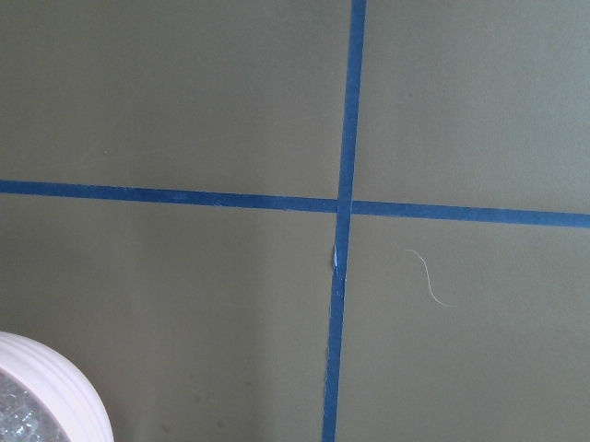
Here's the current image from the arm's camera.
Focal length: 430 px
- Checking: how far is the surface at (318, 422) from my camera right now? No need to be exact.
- 32 centimeters
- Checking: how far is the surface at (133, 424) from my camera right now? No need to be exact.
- 33 centimeters
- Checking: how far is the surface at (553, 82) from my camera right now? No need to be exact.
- 30 centimeters
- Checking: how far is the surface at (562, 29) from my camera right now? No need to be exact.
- 30 centimeters
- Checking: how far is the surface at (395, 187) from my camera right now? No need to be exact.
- 31 centimeters
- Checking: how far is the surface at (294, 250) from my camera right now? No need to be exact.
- 31 centimeters
